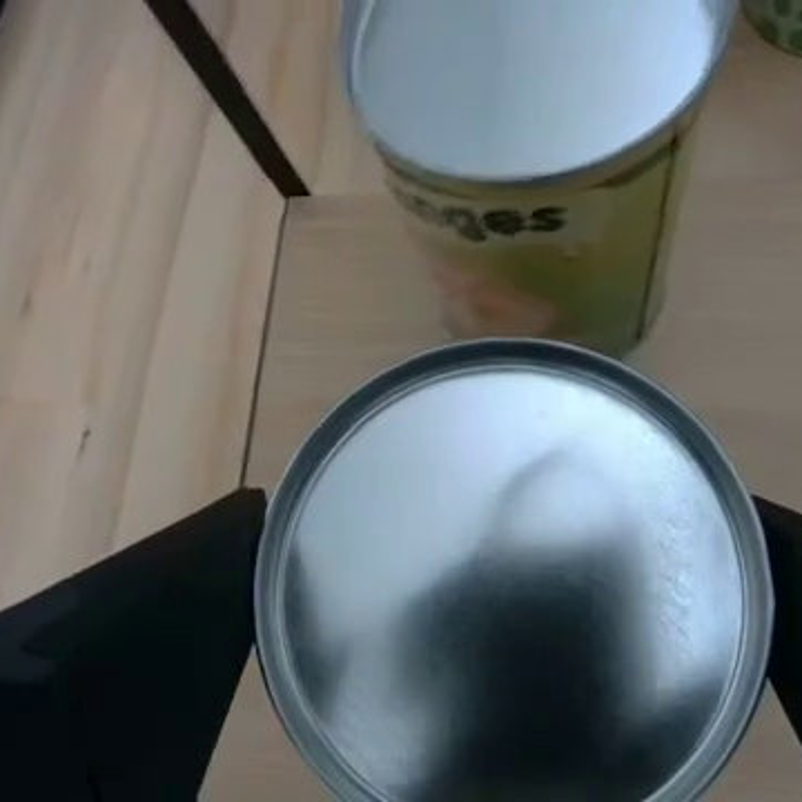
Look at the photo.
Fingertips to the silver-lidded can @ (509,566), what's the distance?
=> 16 mm
